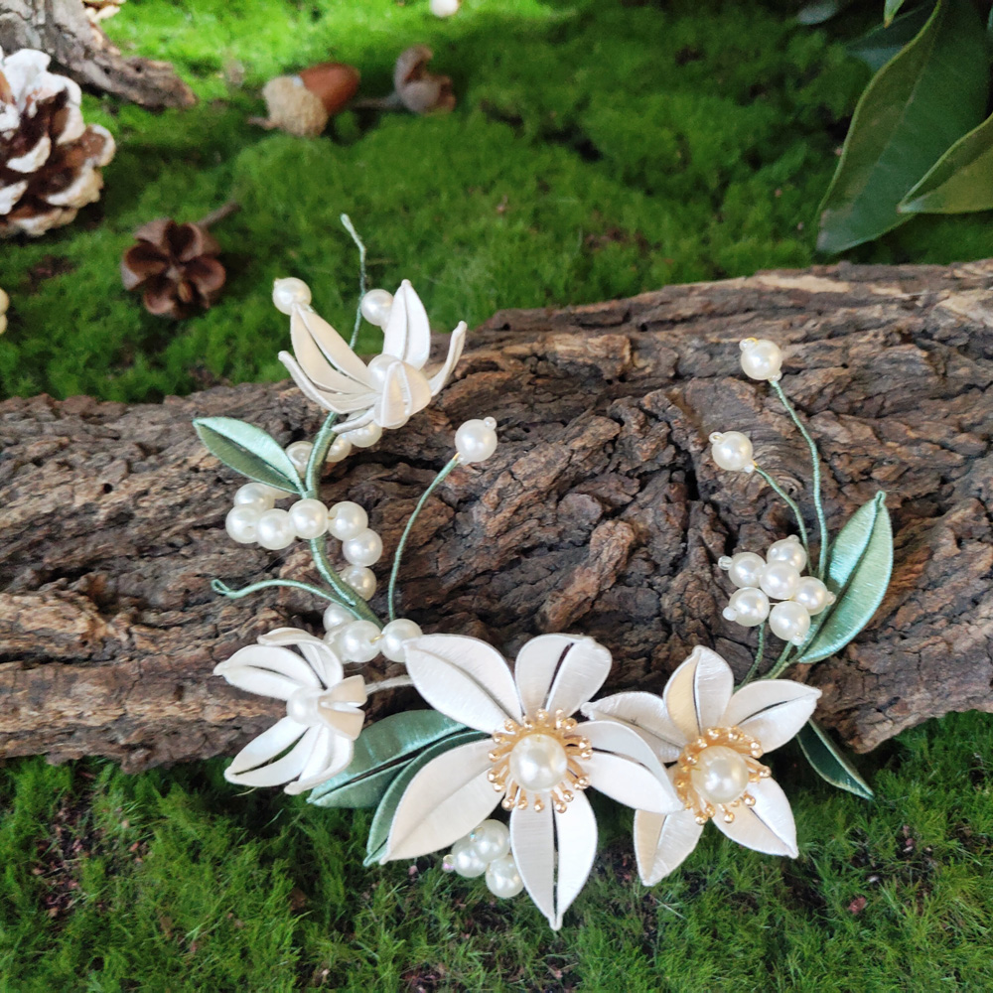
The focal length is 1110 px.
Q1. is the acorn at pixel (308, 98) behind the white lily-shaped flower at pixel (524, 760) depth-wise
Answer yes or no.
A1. yes

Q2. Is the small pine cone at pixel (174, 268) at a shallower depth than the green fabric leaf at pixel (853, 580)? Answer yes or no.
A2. no

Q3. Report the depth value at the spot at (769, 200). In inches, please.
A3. around 12.4 inches

